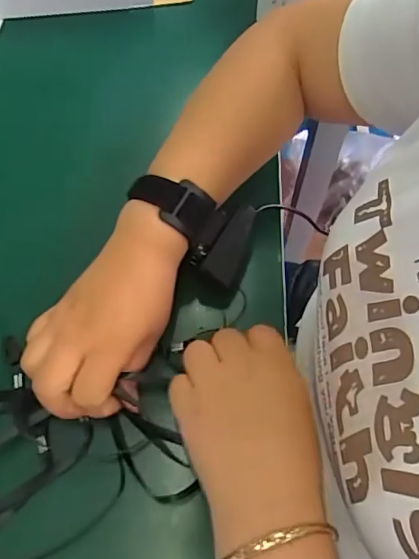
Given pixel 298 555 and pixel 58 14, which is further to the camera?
pixel 58 14

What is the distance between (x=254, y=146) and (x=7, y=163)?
276mm

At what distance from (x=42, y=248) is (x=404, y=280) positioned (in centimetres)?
37.3

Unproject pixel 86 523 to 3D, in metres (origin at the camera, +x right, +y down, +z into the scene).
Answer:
(-0.076, 0.152, 0.327)

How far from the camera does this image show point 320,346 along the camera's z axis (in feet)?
0.975

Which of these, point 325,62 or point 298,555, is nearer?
point 298,555

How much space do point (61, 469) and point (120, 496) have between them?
1.64 inches

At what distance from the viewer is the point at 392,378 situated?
9.63 inches

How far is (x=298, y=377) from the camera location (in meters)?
0.292

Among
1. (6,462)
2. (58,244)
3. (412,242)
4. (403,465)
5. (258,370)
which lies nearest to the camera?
(403,465)

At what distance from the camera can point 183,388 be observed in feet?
1.006

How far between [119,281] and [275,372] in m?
0.117

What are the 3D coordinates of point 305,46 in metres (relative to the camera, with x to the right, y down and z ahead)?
(0.069, -0.169, 0.347)

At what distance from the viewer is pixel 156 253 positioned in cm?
34.0

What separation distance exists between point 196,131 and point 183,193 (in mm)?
59

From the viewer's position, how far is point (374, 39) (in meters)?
0.311

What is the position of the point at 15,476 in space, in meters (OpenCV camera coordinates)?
(-0.124, 0.126, 0.335)

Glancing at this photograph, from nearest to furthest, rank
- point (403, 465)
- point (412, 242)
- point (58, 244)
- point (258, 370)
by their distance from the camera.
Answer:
1. point (403, 465)
2. point (412, 242)
3. point (258, 370)
4. point (58, 244)

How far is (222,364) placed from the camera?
0.993ft

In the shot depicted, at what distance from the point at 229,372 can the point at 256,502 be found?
0.070m

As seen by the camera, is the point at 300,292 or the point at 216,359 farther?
the point at 300,292

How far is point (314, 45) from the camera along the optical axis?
346 millimetres

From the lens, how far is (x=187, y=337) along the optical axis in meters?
0.372
